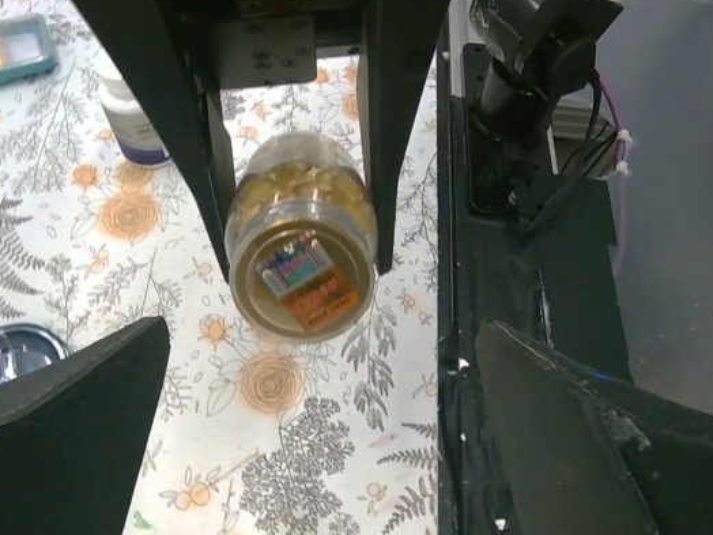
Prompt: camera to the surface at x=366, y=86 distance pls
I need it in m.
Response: 0.167 meters

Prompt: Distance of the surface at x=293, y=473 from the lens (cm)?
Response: 31.6 centimeters

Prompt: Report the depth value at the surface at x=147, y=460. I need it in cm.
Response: 31.1 centimeters

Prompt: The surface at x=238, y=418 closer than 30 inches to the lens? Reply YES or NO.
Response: YES

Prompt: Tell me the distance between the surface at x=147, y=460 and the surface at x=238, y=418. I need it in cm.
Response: 5.8 centimeters

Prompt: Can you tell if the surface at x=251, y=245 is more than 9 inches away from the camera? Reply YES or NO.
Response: NO

